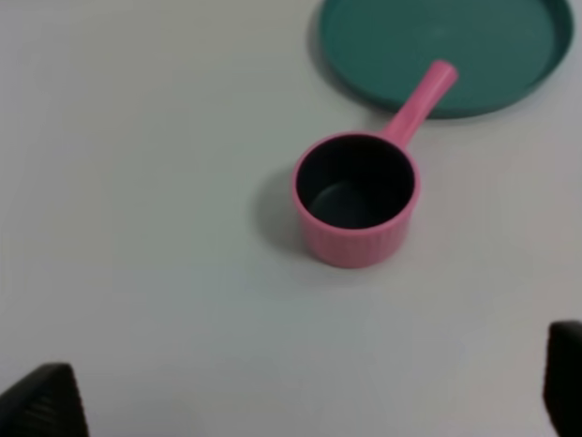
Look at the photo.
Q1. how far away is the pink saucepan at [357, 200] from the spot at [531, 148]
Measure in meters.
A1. 0.158 m

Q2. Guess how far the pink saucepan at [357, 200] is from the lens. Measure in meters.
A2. 0.440 m

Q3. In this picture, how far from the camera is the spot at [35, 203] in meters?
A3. 0.485 m

